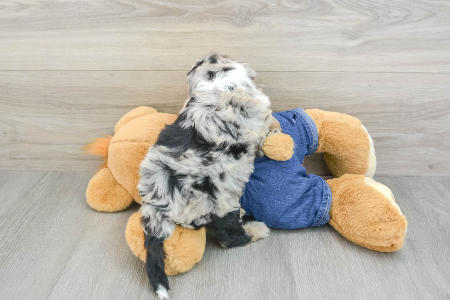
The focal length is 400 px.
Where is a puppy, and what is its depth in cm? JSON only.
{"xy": [205, 161], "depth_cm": 54.4}
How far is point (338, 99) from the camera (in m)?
0.740
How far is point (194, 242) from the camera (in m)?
0.578
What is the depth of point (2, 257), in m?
0.629
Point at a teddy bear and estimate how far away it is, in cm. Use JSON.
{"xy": [264, 184], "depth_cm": 62.5}
